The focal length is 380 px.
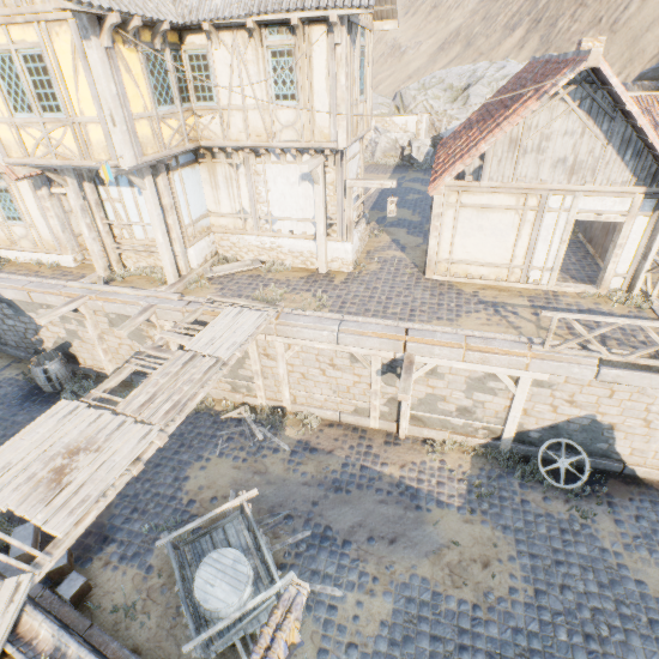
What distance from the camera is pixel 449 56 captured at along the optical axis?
205 ft

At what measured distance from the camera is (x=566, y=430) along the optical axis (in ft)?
32.6

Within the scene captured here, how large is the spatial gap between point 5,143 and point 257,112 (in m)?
6.44

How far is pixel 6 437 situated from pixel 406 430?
12.0 meters

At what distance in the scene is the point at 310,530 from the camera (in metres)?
9.24

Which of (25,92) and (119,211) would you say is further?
(119,211)

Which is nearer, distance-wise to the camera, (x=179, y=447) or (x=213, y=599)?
(x=213, y=599)

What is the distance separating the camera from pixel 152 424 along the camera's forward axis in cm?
742

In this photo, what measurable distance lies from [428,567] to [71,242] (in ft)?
49.5

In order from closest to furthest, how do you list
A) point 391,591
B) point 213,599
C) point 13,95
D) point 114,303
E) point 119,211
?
point 213,599 → point 391,591 → point 13,95 → point 114,303 → point 119,211

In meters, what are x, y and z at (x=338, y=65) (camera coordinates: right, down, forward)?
(0.23, -6.75, 9.37)

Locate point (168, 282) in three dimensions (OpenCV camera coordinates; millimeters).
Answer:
(-5142, -1551, 12213)

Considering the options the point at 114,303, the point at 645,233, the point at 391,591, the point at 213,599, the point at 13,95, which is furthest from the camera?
the point at 114,303

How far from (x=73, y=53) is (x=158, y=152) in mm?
2522

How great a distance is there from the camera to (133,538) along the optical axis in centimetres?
925

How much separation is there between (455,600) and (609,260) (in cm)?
948

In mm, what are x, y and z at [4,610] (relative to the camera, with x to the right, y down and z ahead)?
(-4032, 3460, 5007)

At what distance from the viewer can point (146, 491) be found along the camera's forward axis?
1022 centimetres

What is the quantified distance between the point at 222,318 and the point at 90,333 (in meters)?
5.36

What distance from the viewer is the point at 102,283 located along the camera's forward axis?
1238cm

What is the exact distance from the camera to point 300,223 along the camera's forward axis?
1267cm

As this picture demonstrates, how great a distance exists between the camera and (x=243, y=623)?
7067mm

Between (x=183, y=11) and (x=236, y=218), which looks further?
(x=236, y=218)
